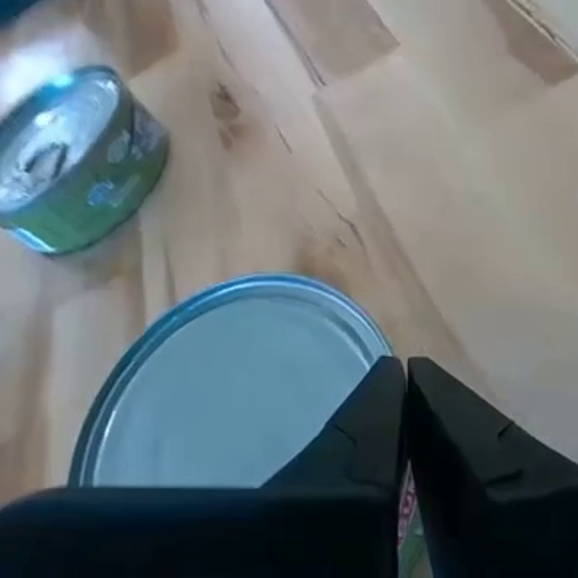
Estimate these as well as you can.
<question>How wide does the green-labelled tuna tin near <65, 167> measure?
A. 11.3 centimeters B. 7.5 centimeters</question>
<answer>B</answer>
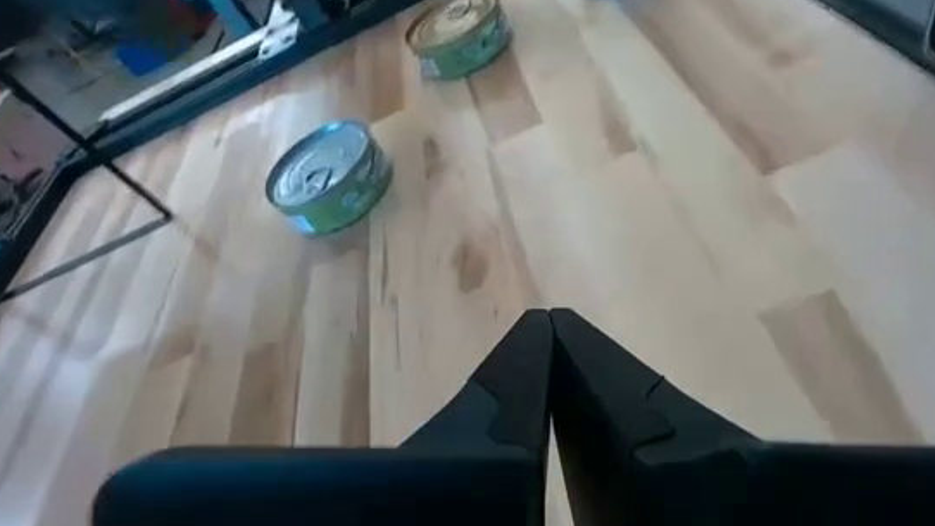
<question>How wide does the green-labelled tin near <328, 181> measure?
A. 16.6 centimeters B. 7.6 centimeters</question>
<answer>B</answer>
